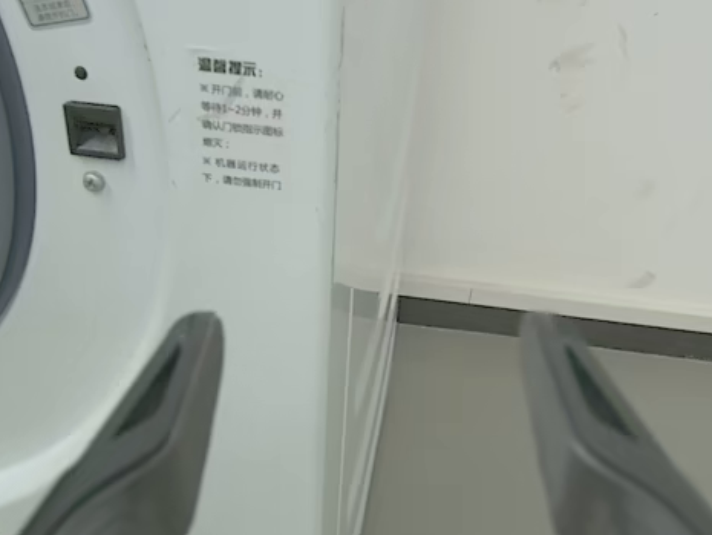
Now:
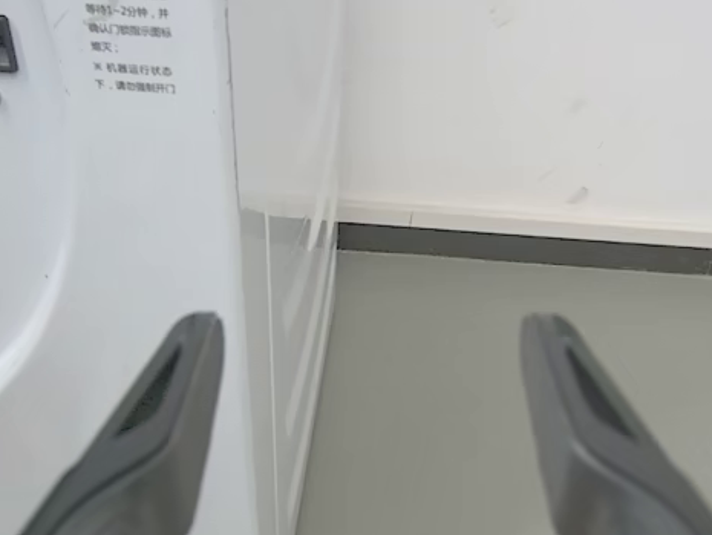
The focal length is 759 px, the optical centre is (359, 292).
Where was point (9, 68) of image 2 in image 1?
[117, 155]
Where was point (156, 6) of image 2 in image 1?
[271, 107]
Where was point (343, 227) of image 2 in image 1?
[403, 301]
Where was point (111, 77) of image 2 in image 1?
[218, 171]
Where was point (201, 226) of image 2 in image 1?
[293, 318]
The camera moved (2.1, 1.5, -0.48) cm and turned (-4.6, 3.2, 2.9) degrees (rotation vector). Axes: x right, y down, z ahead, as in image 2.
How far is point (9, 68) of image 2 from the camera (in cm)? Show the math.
Match in image 1: (117, 155)
Lens distortion: small
Corrected for the turn = (117, 155) rotated by (4.6, -3.2, -2.9) degrees = (56, 102)
Parallax in x = 56 - 9 = 47 px
Pixels from centre = 56 - 359 = -303 px
Depth = (focal length * move right - pixels from centre * move ahead) / parallax = (759 * 2.1 - (-303) * (-0.48)) / 47 = (1593.9 - 145.44) / 47 = 1448.46 / 47 = 30.8 cm
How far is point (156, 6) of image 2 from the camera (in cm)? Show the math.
Match in image 1: (271, 107)
Lens distortion: small
Corrected for the turn = (271, 107) rotated by (4.6, -3.2, -2.9) degrees = (214, 45)
Parallax in x = 214 - 156 = 58 px
Pixels from centre = 214 - 359 = -145 px
Depth = (focal length * move right - pixels from centre * move ahead) / parallax = (759 * 2.1 - (-145) * (-0.48)) / 58 = (1593.9 - 69.6) / 58 = 1524.3 / 58 = 26.3 cm
